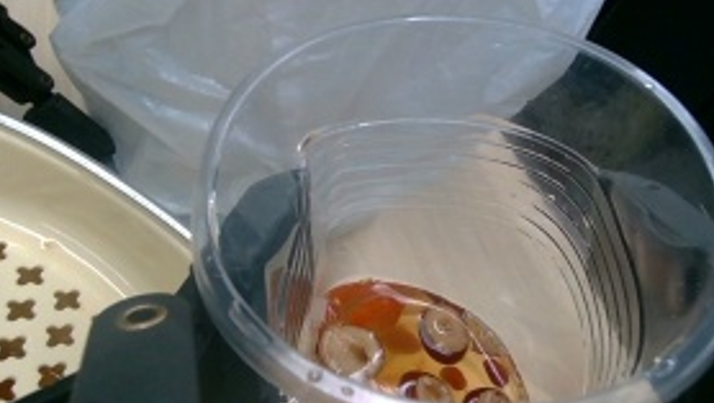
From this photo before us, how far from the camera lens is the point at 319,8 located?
196mm

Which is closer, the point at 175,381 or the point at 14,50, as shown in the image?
the point at 175,381

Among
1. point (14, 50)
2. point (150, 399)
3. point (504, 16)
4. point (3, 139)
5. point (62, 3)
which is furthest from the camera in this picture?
point (14, 50)

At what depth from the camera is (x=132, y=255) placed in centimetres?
17.4

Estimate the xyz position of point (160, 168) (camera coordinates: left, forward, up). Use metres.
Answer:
(0.090, 0.265, 0.016)

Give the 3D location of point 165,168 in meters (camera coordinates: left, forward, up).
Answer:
(0.087, 0.263, 0.016)

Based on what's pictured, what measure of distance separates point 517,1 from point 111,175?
158 millimetres

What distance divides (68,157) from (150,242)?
3.4 cm

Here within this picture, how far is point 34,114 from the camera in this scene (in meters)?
0.281

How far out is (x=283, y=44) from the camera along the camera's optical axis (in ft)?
0.676

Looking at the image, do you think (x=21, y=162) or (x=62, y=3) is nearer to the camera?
(x=21, y=162)

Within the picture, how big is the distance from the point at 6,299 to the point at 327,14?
131 mm

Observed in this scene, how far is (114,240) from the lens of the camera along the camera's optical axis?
17.4 cm

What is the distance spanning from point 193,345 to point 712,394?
0.229 feet

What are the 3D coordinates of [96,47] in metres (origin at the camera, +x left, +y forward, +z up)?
(0.100, 0.220, 0.060)

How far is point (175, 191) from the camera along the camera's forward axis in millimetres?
272

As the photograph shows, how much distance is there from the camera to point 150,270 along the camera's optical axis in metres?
0.173

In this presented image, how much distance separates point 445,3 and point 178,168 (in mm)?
140

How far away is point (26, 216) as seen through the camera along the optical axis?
0.571 feet

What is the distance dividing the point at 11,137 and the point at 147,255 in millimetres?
50

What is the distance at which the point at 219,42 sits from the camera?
0.213 meters

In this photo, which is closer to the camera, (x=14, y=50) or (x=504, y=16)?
(x=504, y=16)

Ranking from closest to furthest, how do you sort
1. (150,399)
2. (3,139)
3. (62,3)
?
(150,399), (3,139), (62,3)
